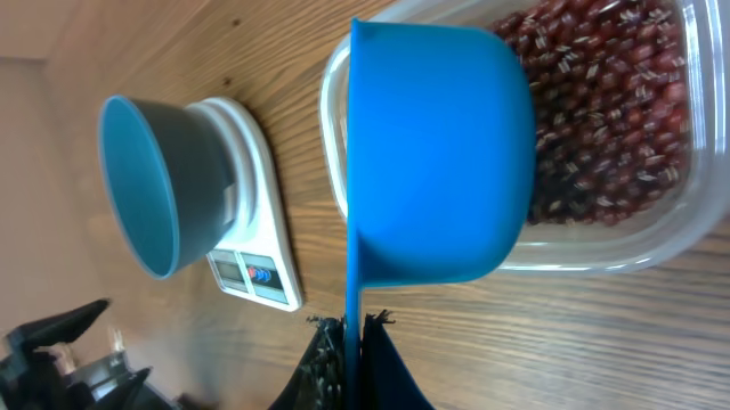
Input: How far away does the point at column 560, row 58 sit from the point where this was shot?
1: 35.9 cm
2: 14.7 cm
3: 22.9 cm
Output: 2
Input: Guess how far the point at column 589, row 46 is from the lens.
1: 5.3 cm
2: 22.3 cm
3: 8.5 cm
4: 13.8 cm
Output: 4
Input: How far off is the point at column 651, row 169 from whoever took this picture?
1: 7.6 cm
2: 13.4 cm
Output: 2
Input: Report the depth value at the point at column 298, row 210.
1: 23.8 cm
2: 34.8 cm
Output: 2
